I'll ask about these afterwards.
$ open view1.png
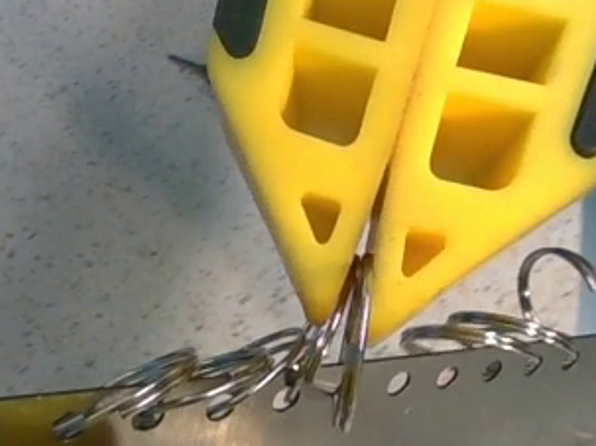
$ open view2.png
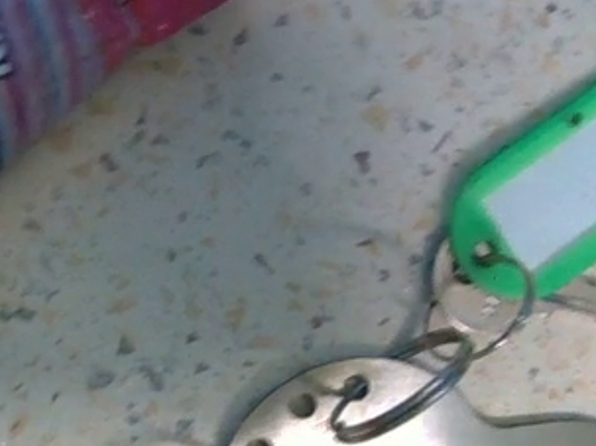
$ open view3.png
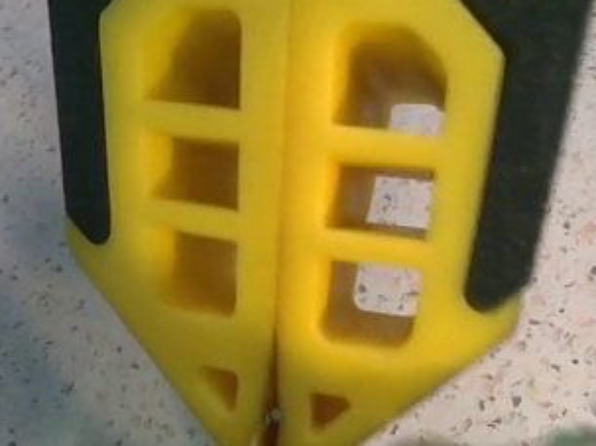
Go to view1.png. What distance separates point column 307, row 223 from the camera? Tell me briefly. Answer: About 10 centimeters.
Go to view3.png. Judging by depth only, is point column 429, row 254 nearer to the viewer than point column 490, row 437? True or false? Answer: True.
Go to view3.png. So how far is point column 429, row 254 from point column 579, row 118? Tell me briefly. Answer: approx 20 centimeters
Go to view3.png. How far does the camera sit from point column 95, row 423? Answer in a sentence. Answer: I'd estimate 23 centimeters.
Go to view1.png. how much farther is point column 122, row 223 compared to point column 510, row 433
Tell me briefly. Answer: Close to 19 centimeters.
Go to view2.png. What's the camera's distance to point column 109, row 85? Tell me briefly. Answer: About 11 centimeters.
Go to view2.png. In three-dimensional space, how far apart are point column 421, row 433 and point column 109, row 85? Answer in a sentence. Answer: It comes to 7 centimeters.
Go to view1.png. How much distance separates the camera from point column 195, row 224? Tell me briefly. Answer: Roughly 33 centimeters from the viewpoint.
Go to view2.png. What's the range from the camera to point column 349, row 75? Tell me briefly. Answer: Roughly 11 centimeters.
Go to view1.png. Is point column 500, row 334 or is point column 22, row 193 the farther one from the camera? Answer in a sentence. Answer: It would be point column 22, row 193.
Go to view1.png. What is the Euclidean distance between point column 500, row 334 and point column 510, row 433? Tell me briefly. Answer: About 2 centimeters apart.
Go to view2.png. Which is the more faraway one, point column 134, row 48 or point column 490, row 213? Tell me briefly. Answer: Looks like point column 490, row 213.
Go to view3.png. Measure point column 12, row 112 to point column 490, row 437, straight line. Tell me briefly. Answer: Looks like 22 centimeters.
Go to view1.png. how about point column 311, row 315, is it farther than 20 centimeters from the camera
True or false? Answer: False.
